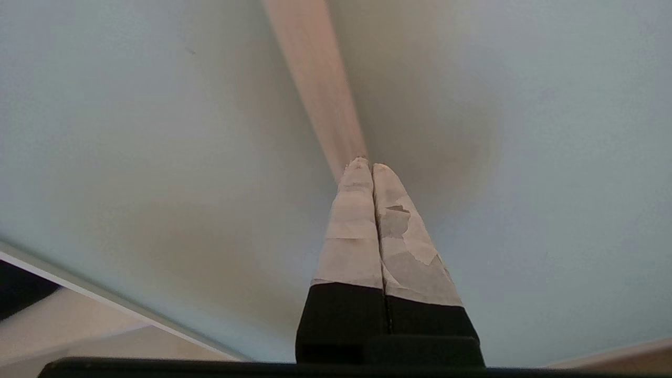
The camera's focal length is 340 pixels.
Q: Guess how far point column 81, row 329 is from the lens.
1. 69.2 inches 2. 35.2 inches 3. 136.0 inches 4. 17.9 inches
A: 4
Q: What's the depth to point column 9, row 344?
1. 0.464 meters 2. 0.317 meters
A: 1
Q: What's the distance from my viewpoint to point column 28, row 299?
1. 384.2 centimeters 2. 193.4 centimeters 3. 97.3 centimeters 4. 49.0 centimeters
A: 4
